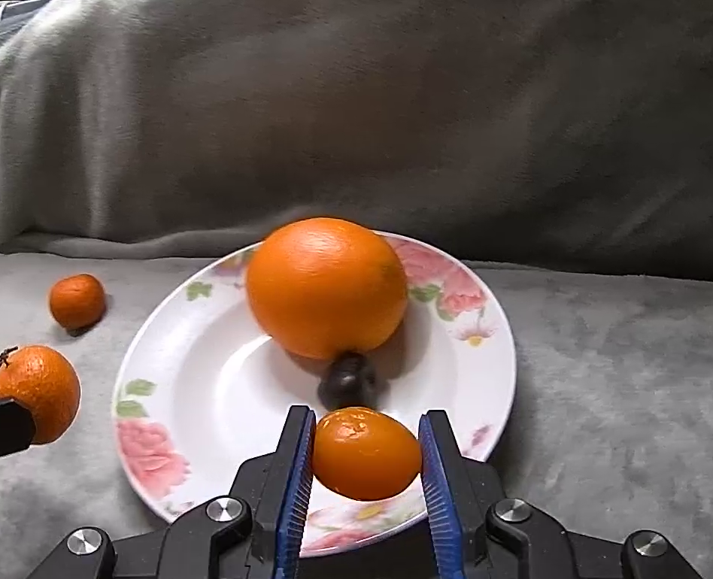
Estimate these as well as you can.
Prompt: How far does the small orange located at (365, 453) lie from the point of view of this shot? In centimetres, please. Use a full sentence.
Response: From the viewpoint of this photo, the small orange located at (365, 453) is 10.4 centimetres away.

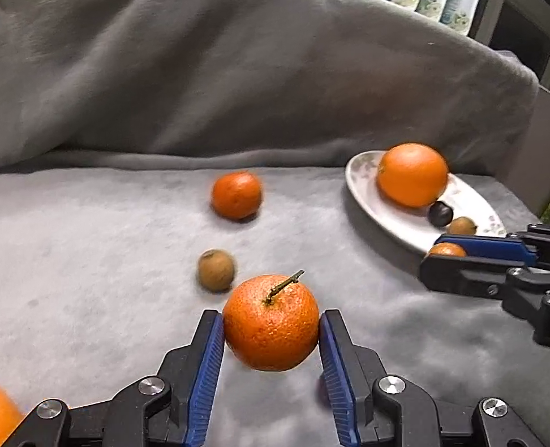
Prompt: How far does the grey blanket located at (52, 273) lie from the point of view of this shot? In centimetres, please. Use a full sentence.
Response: From the viewpoint of this photo, the grey blanket located at (52, 273) is 19.2 centimetres away.

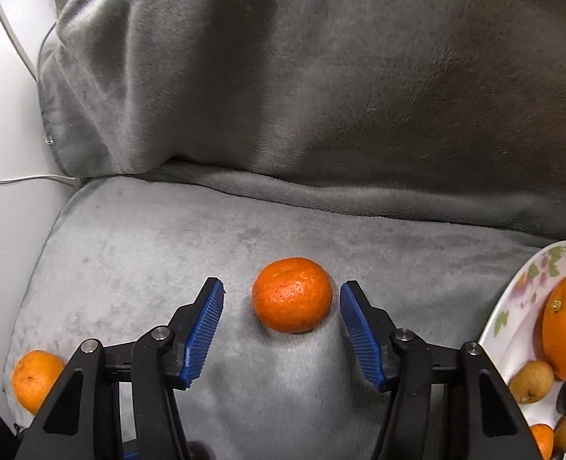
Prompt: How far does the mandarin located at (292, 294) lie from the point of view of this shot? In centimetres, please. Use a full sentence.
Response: From the viewpoint of this photo, the mandarin located at (292, 294) is 11.3 centimetres away.

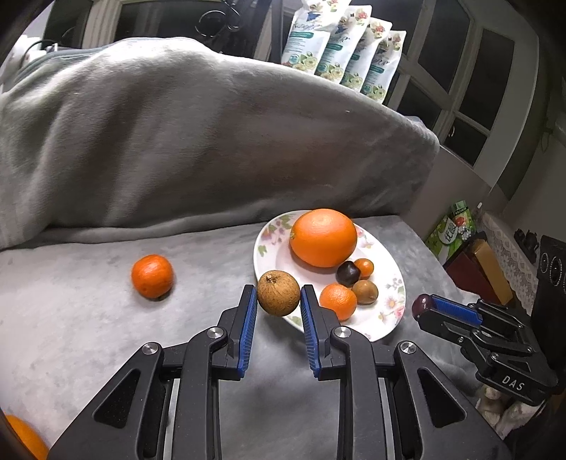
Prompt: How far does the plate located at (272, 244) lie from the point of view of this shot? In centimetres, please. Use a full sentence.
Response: From the viewpoint of this photo, the plate located at (272, 244) is 23.1 centimetres away.

